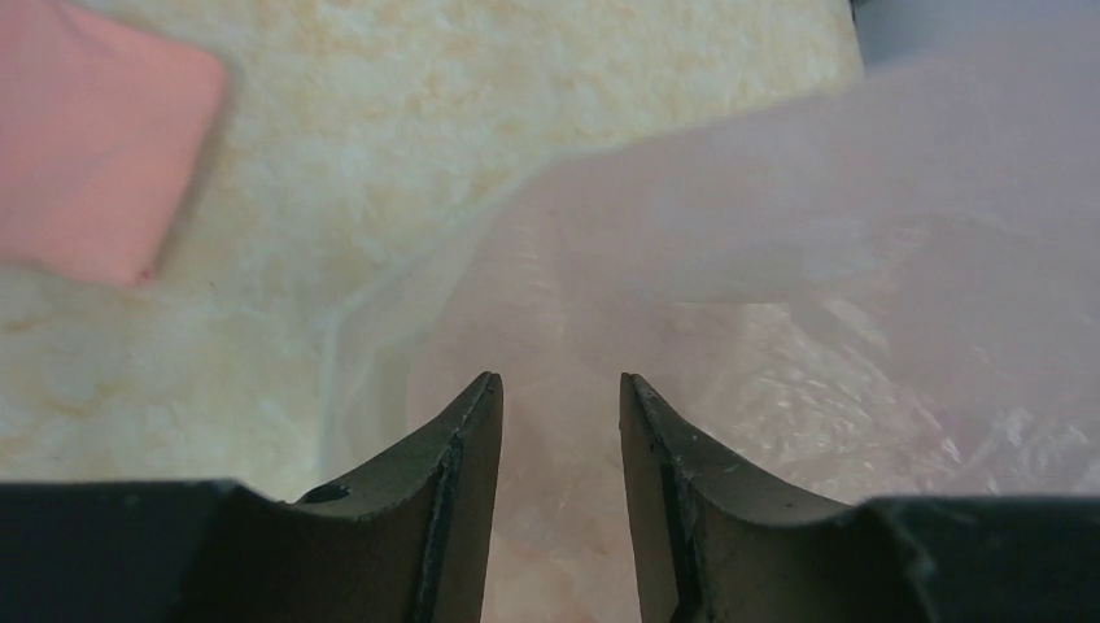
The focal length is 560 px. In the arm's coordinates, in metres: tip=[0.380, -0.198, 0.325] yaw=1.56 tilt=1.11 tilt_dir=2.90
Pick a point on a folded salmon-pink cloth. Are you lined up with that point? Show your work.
Folded salmon-pink cloth: at (91, 148)
Spot straight below the gripper: (386, 405)
Offset right in the image ≈ -0.190 m
Offset up in the image ≈ 0.149 m
Image right, in the arm's axes = (cos(yaw), sin(yaw)) = (cos(1.56), sin(1.56)) = (0.011, 1.000)
Image up, in the arm's axes = (-sin(yaw), cos(yaw)) = (-1.000, 0.011)
Move = offset right · image right + offset up · image up = -0.190 · (0.011, 1.000) + 0.149 · (-1.000, 0.011) = (-0.151, -0.188) m
New position = tip + move = (0.380, -0.198) + (-0.151, -0.188) = (0.229, -0.386) m
Distance to move = √((-0.151)² + (-0.188)²) = 0.241 m
Lined up (within 0.02 m)? 0.241 ≥ 0.02, so no
